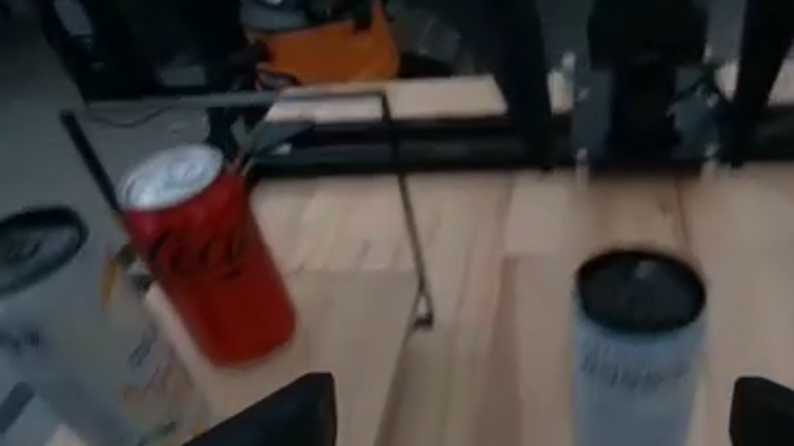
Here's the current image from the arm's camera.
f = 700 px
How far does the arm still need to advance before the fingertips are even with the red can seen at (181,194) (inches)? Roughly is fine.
10
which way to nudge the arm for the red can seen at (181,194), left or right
left
